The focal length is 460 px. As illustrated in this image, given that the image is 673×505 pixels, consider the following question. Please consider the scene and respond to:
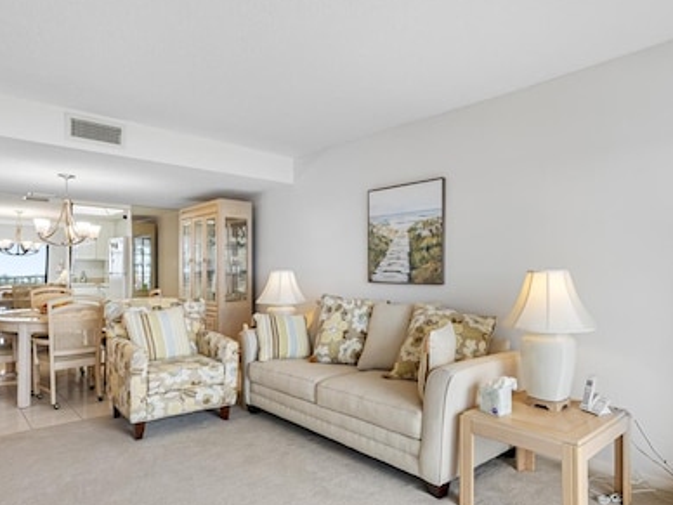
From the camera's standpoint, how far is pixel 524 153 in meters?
2.96

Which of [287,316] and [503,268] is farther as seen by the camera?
[287,316]

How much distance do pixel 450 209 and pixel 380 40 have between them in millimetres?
1388

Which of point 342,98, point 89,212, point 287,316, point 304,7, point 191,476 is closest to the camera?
point 304,7

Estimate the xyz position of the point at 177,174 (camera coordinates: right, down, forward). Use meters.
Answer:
(-1.46, -0.72, 4.50)

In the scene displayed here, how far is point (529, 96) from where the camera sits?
294cm

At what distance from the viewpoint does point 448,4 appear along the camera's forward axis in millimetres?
2082

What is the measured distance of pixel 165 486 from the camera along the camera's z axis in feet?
8.14

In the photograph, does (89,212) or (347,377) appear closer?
(347,377)

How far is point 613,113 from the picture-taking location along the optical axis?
254cm

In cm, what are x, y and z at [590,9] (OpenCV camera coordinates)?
(117, -111, 208)

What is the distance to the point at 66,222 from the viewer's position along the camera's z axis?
463 centimetres

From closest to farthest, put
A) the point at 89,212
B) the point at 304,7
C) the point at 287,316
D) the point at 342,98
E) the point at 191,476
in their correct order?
the point at 304,7, the point at 191,476, the point at 342,98, the point at 287,316, the point at 89,212

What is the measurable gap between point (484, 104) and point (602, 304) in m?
1.58

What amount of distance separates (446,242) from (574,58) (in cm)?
144

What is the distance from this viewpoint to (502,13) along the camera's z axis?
7.00 feet

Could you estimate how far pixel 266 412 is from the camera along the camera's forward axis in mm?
3687

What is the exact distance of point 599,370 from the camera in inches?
99.4

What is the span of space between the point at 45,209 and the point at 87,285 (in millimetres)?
1250

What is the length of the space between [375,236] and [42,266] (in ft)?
16.1

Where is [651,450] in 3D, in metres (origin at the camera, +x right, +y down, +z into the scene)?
(1.70, 1.06, 2.30)

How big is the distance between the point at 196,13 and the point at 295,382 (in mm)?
2237

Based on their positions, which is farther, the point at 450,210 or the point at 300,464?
the point at 450,210
